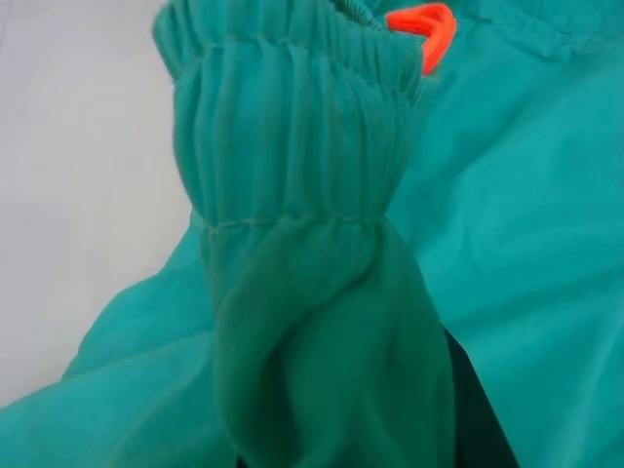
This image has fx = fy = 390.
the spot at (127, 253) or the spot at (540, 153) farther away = the spot at (127, 253)
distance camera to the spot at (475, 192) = 137 mm
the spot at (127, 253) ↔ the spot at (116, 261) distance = 7 mm
